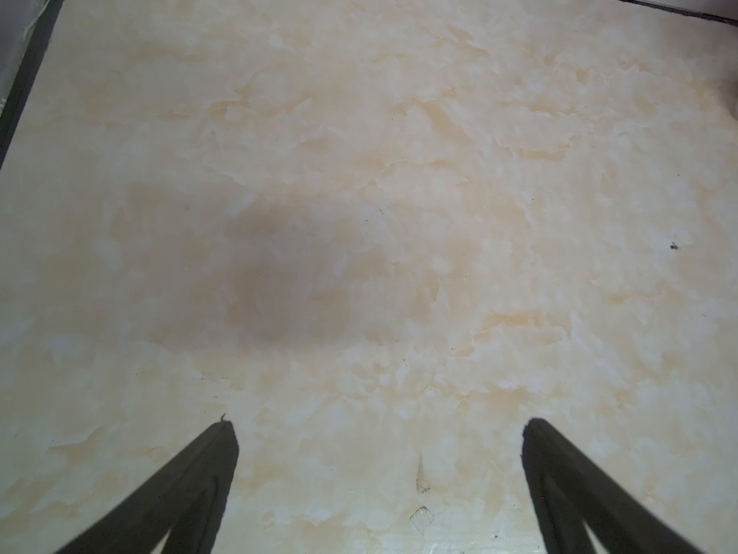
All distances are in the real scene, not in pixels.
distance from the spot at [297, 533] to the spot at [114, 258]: 20.0cm
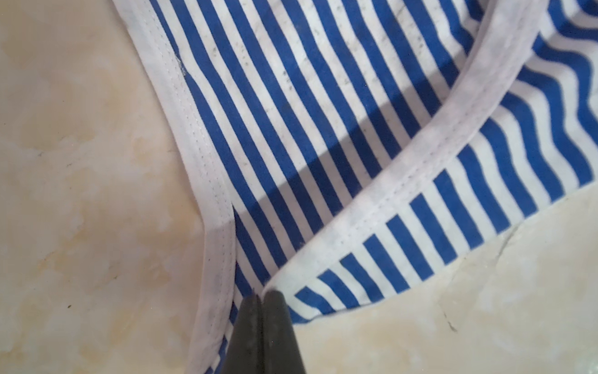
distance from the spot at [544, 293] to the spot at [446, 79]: 8.7cm
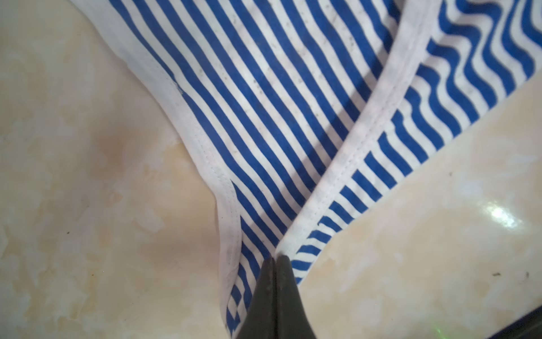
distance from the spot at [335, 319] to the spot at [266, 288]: 9.2cm
